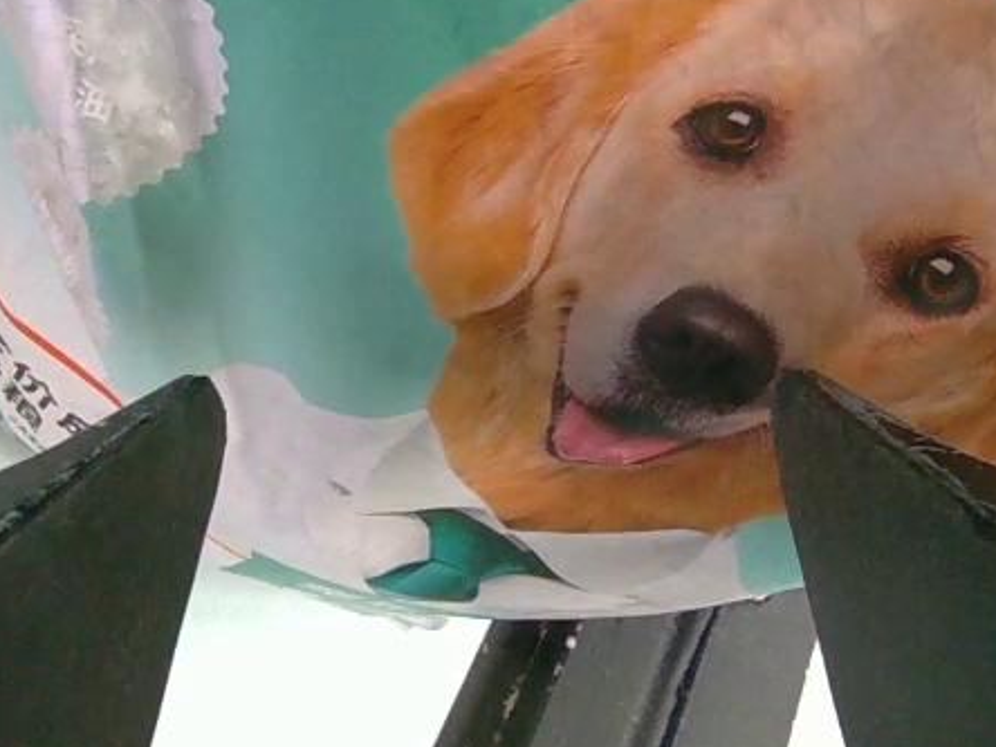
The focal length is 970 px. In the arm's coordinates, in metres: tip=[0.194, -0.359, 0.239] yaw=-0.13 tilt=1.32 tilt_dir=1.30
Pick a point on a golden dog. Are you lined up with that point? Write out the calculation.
Golden dog: at (792, 164)
Spot straight below the gripper: (457, 416)
Gap right in the picture: about 0.017 m
Gap up in the picture: about 0.019 m
Picture right, in the arm's axes = (cos(yaw), sin(yaw)) = (cos(-0.13), sin(-0.13)) = (0.992, -0.130)
Picture up, in the arm's axes = (-sin(yaw), cos(yaw)) = (0.130, 0.992)
Move = gap right * picture right + gap up * picture up = 0.017 * (0.992, -0.130) + 0.019 * (0.130, 0.992) = (0.019, 0.017) m
New position = tip + move = (0.194, -0.359) + (0.019, 0.017) = (0.213, -0.342) m
Distance to move = sqrt(0.019^2 + 0.017^2) = 0.025 m
Lined up (within 0.02 m)? 0.025 >= 0.02, so no
